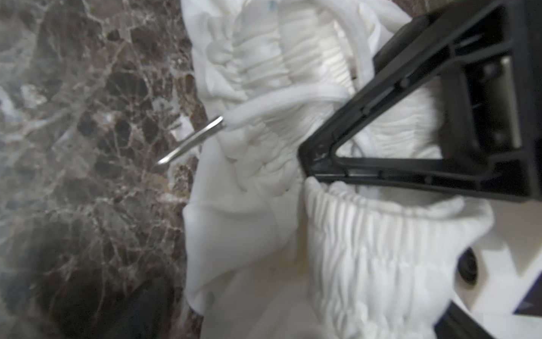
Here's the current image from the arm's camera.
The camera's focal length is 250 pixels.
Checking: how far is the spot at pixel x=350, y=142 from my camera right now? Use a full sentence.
Relative to the camera, the spot at pixel x=350, y=142 sits at a depth of 10.3 centimetres.

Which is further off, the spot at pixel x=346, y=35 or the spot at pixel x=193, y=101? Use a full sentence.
Comparing how far the spot at pixel x=346, y=35 and the spot at pixel x=193, y=101 are from the camera, the farther is the spot at pixel x=193, y=101.

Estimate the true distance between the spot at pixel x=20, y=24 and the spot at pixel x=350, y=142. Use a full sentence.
A string stretched from the spot at pixel x=20, y=24 to the spot at pixel x=350, y=142 would measure 12.0 centimetres.

